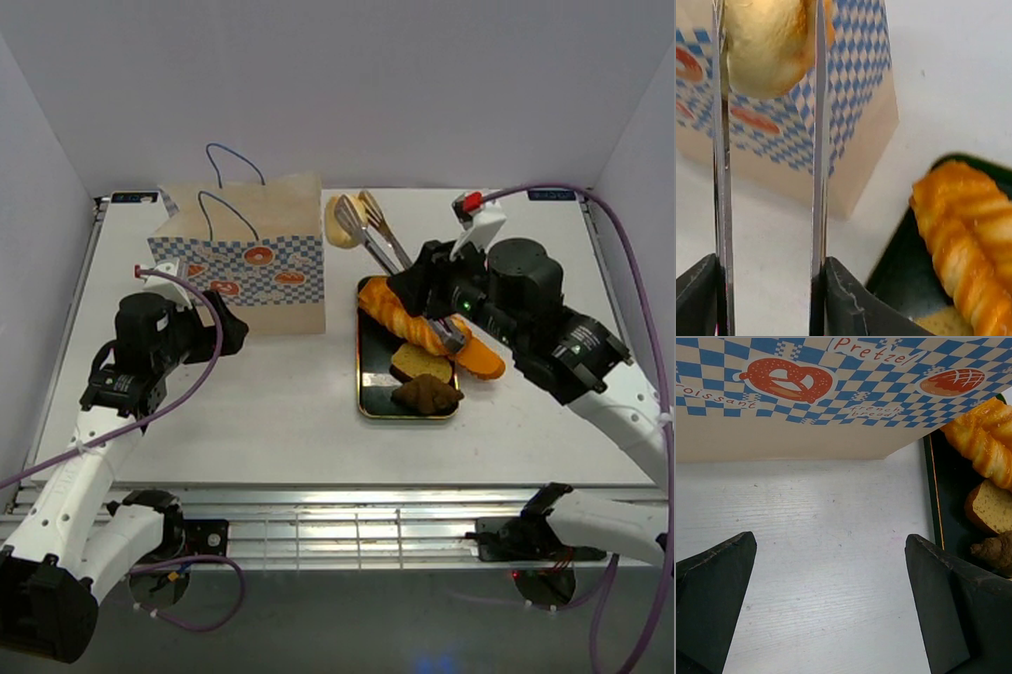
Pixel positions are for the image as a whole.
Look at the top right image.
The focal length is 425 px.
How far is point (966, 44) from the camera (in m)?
0.56
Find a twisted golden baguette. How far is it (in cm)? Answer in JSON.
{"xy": [994, 252], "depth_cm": 37.3}
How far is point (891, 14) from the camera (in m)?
0.61
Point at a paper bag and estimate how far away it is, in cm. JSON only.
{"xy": [794, 141], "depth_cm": 36.9}
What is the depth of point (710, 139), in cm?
48.9
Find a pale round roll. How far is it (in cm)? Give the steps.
Location: (770, 20)
Edge pixels: (724, 26), (815, 26)
Size in pixels = 815 − 724 = 91 px
Actual size ≈ 3.0 cm
Distance from the camera = focal length × actual size / size in pixels = 425 × 3.0 / 91 = 14.0 cm
